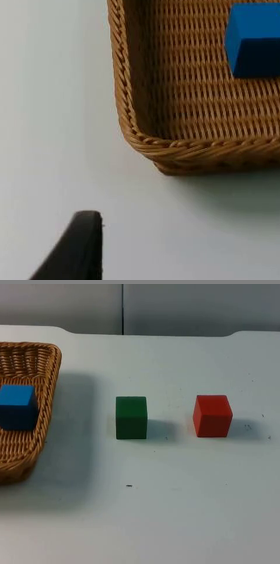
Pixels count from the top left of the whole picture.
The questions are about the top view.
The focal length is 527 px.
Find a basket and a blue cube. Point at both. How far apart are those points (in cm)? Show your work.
Basket: at (236, 150), depth ≈ 39.7 cm
Blue cube: at (261, 39), depth ≈ 47.9 cm
Difference in the image plane ≈ 10.0 cm
Depth difference = 47.9 - 39.7 = 8.2 cm
Distance = sqrt(difference in the image plane^2 + depth difference^2) = sqrt(10.0^2 + 8.2^2) = 12.9 cm
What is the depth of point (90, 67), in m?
0.544
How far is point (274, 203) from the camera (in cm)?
44.2
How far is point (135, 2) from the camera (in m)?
0.588
